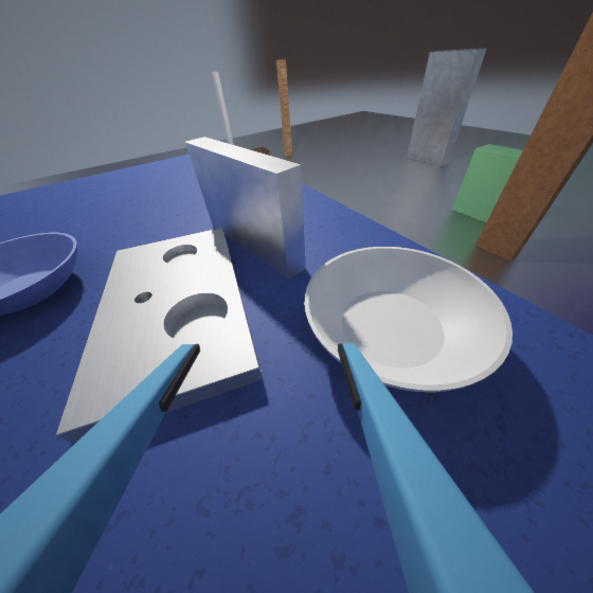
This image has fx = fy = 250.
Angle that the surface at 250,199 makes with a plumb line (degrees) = 0 deg
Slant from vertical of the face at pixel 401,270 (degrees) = 46 deg
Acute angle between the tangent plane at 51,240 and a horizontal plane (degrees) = 60 deg
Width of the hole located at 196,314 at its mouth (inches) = 2in
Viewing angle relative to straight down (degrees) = 46 deg
